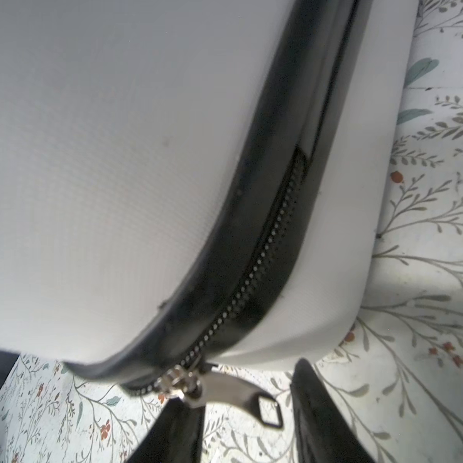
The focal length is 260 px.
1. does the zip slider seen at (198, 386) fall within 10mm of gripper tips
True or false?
false
